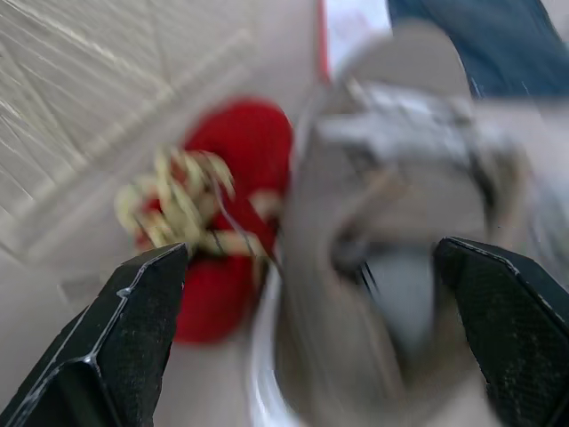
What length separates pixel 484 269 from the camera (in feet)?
0.259

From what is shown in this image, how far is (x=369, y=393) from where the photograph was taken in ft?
0.298

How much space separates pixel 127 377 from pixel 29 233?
18.1cm

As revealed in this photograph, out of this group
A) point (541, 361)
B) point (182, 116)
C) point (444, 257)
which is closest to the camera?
point (541, 361)

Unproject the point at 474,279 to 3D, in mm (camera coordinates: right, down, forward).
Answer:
(46, 14, 83)

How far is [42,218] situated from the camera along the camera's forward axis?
20.4cm

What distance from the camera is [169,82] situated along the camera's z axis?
0.854 feet

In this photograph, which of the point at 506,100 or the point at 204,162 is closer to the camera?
the point at 204,162

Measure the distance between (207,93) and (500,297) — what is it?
0.242m

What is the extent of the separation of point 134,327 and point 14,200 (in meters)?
0.196

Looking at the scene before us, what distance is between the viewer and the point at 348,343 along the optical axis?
9.5 cm

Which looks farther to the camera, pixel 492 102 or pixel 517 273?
pixel 492 102

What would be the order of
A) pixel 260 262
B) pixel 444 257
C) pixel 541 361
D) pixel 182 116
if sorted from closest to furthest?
pixel 541 361 < pixel 444 257 < pixel 260 262 < pixel 182 116

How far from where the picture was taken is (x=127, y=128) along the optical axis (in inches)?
9.22

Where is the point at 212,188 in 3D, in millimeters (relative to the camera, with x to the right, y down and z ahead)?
(-33, -15, 163)

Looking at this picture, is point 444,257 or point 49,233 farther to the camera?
point 49,233

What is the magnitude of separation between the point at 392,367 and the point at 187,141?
0.166m

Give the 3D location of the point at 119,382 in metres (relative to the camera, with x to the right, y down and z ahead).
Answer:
(-0.028, 0.028, 0.060)

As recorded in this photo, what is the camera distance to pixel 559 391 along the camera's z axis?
58 mm

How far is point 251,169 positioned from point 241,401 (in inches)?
4.59

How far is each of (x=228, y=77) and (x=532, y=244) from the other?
0.790 feet

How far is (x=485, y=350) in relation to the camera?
78 mm

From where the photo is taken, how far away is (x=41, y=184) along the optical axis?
213mm
